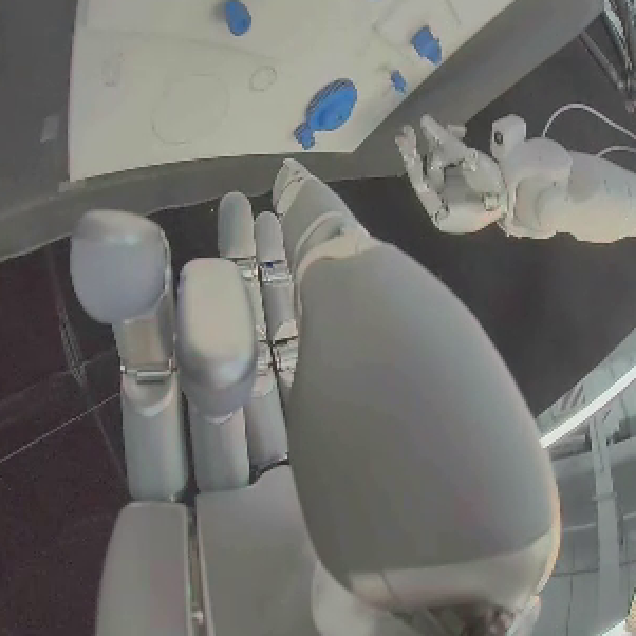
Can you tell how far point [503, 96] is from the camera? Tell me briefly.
Looks like 22.2 inches.
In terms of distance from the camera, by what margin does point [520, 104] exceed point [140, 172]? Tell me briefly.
Just about 13.1 inches.
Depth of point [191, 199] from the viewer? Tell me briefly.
Maybe 12.3 inches.
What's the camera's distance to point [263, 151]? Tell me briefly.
Close to 12.1 inches.
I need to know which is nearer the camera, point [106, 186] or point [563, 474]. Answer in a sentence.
Point [106, 186] is in front.
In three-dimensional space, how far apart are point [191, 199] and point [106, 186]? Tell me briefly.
Just about 4.6 inches.
